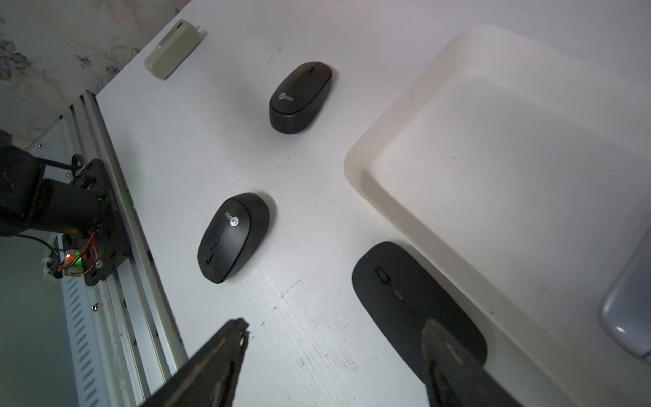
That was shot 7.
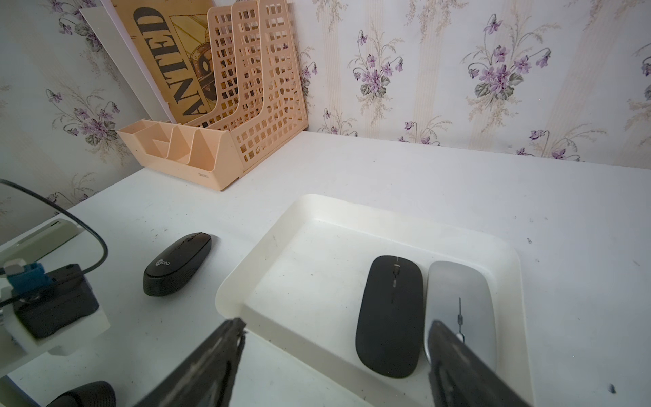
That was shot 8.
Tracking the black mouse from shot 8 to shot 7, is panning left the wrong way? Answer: no
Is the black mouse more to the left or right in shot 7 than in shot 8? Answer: left
